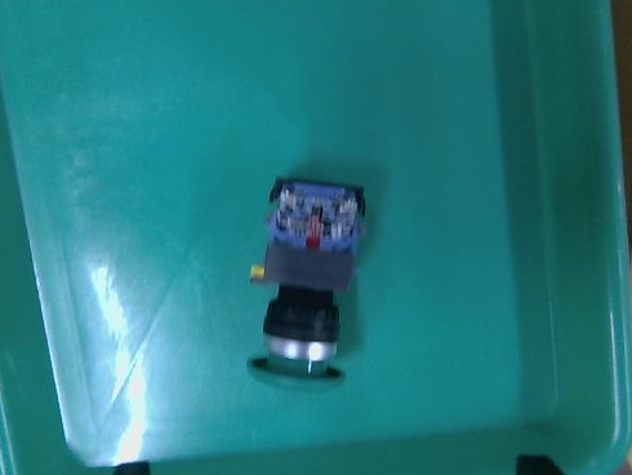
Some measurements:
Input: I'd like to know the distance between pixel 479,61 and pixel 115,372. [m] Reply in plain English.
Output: Measured in 3D, the distance from pixel 479,61 to pixel 115,372 is 0.195 m.
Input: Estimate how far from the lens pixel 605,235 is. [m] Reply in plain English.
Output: As far as I can tell, pixel 605,235 is 0.220 m from the camera.
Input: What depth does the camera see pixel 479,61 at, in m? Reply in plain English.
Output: The range from the camera to pixel 479,61 is 0.242 m.
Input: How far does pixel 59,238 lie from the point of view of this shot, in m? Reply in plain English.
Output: From where the picture was taken, pixel 59,238 is about 0.242 m away.
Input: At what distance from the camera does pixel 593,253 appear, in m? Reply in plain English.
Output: The range from the camera to pixel 593,253 is 0.226 m.
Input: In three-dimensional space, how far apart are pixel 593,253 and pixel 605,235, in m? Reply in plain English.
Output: The 3D distance between pixel 593,253 and pixel 605,235 comes to 0.009 m.
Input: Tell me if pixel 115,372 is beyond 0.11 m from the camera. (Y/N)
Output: Y
